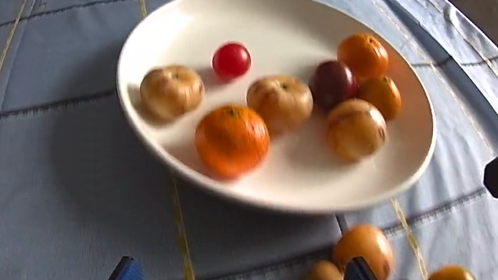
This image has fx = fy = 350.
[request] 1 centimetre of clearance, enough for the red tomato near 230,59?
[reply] no
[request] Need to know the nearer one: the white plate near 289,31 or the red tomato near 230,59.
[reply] The red tomato is nearer.
